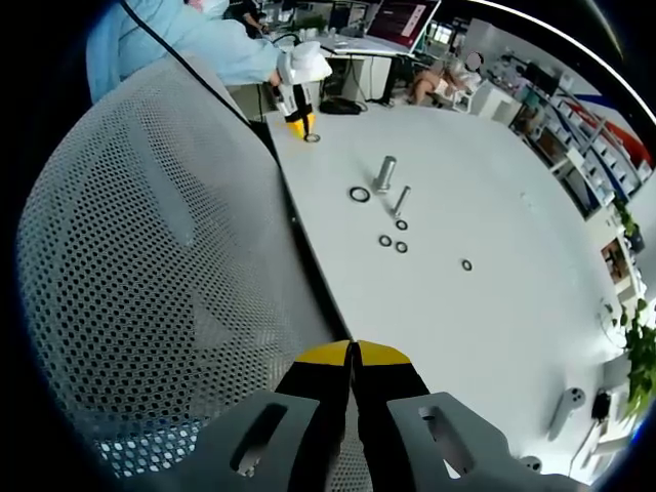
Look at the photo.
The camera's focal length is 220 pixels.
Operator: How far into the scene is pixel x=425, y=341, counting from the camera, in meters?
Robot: Approximately 0.24m
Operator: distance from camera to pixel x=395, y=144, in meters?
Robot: Approximately 0.44m
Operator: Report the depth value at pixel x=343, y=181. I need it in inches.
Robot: Approximately 14in
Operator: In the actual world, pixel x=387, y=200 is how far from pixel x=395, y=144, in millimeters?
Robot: Approximately 187mm
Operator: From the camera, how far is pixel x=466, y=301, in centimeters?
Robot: Approximately 27cm
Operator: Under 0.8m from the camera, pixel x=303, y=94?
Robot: Yes
